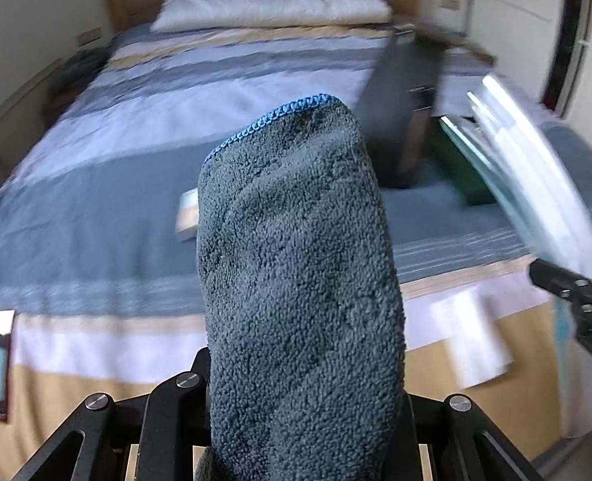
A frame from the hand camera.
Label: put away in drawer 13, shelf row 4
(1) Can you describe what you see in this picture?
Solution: A fuzzy grey-blue cloth with bright blue edging is held up close to the camera, above a bed with a striped cover and several blurry items on it.
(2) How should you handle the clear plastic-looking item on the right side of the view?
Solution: Grip it lightly so that it doesn't get crushed or creased.
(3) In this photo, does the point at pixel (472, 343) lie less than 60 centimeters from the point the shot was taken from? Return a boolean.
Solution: True
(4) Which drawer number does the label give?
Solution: The label says drawer 13.
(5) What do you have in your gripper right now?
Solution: A fuzzy grey-blue cloth.
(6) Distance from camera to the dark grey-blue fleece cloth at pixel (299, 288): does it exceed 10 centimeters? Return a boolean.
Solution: False
